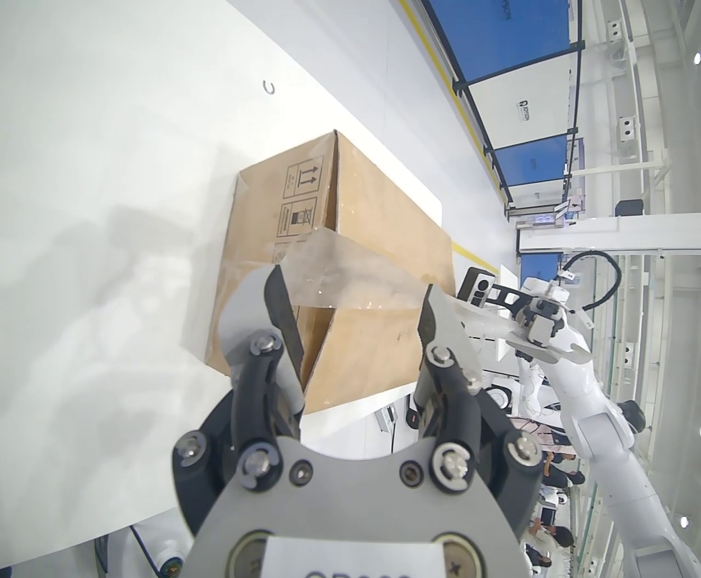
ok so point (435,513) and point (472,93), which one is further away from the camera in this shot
point (472,93)
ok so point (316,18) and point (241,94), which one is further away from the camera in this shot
point (316,18)
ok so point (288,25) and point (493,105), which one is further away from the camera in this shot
point (493,105)
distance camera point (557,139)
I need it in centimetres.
312.0
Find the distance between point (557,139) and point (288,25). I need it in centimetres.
355.1
